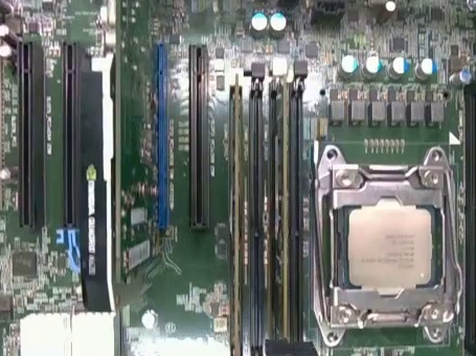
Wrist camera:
The silver processor socket is approximately 4.4 centimetres in width.
